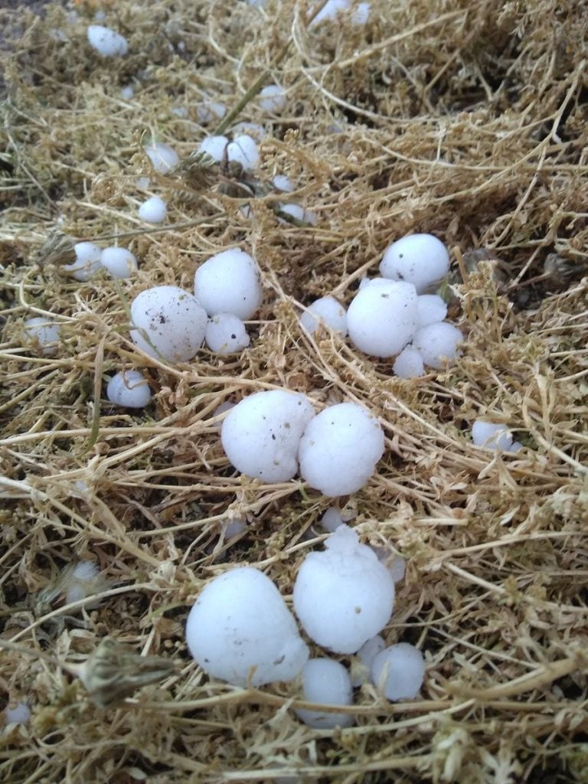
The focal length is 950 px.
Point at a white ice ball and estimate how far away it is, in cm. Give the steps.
Location: (343, 592)
Opposite edges: (341, 652), (346, 525)
Span in pixels = √((346 − 341)² + (652 − 525)²) = 127 px
Actual span ≈ 4.0 cm
Depth = focal length × actual span ÷ span in pixels = 950 × 4.0 ÷ 127 = 29.9 cm
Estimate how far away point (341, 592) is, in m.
0.296
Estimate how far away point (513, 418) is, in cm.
33.1
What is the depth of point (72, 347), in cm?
38.5
